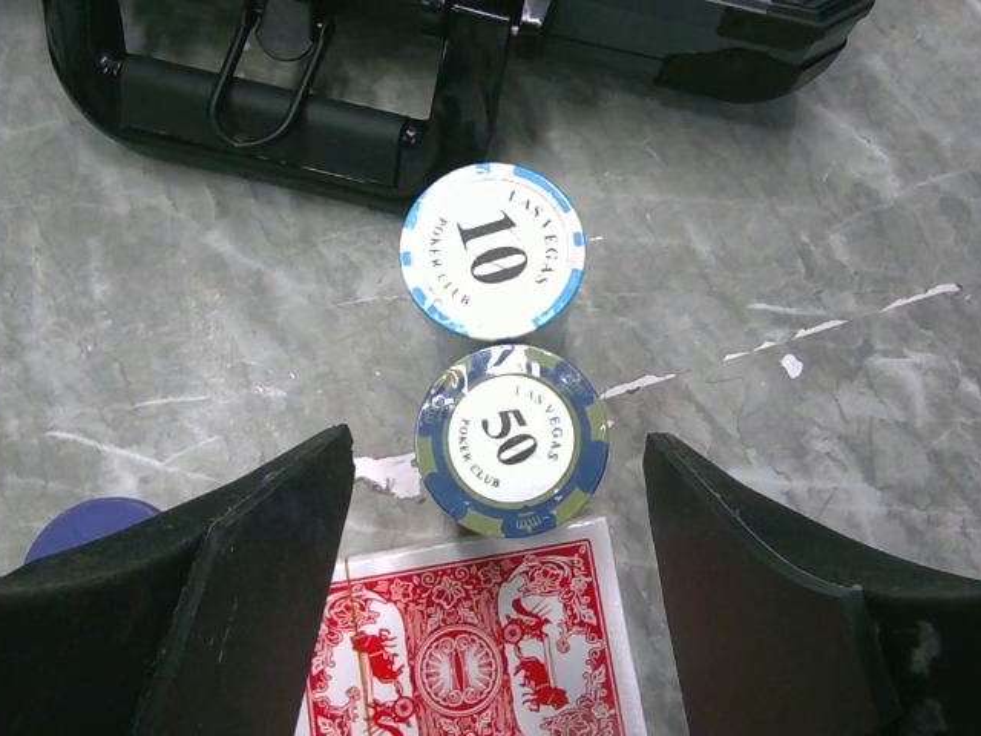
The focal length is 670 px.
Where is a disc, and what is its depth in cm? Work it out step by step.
Pixel: (511, 436)
Edges: (417, 440), (607, 440)
Span in pixels = 607 - 417 = 190 px
True span: about 3.9 cm
Depth = focal length * true span / span in pixels = 670 * 3.9 / 190 = 13.8 cm
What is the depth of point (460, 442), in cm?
13.6
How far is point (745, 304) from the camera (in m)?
0.211
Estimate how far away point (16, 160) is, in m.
0.216
